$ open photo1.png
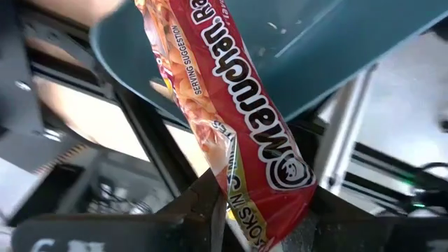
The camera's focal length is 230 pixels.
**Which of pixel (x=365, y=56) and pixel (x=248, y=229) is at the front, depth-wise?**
pixel (x=248, y=229)

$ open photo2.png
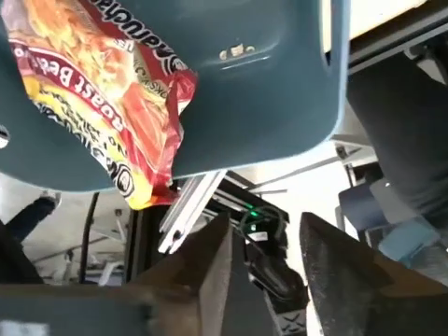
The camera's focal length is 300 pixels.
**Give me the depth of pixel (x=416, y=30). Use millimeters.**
195 mm

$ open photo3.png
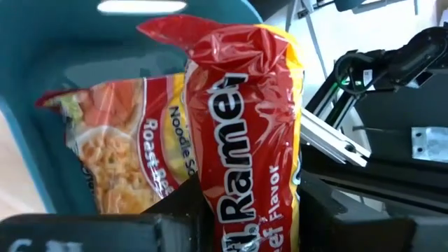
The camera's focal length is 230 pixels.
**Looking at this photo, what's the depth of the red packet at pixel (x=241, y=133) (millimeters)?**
62 mm

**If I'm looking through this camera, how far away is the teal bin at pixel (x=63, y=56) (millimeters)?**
140 mm

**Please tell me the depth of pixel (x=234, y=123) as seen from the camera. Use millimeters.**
62 mm

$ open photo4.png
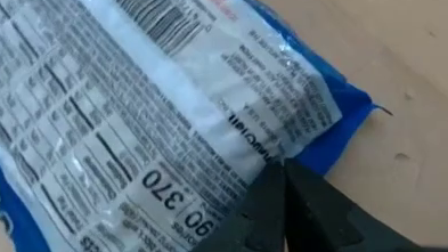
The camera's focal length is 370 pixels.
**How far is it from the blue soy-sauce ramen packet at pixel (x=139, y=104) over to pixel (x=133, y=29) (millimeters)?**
24 mm

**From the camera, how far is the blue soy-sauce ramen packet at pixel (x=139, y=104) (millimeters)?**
102 mm

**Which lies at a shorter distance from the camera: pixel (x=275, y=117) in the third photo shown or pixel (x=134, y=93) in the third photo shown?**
pixel (x=275, y=117) in the third photo shown

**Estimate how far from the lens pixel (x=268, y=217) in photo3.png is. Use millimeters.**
66 mm

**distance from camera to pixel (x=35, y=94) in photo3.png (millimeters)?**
131 mm

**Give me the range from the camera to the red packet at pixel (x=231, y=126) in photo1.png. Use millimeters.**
75 mm

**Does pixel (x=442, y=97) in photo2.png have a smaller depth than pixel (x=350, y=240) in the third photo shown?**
no

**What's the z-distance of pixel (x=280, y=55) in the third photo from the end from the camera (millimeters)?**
209 mm

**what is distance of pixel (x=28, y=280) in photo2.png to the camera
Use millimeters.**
207 mm

